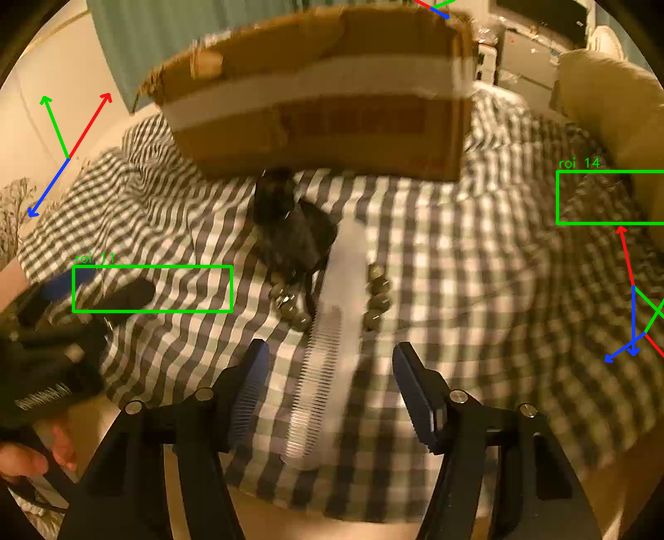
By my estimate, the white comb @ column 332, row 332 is 0.14 m from the camera.
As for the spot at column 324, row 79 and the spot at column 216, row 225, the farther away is the spot at column 216, row 225.
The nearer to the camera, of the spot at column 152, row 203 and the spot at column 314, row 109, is the spot at column 314, row 109.
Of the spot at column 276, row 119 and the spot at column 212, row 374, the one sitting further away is the spot at column 276, row 119.
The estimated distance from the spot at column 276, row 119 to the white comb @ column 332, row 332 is 0.16 m.
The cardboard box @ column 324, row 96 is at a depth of 0.15 m.
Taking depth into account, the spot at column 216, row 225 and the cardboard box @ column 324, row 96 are 0.13 m apart.
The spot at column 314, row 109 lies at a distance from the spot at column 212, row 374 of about 0.20 m.
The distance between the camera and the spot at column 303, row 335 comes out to 0.16 m.
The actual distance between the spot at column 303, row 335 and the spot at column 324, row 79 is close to 0.17 m.
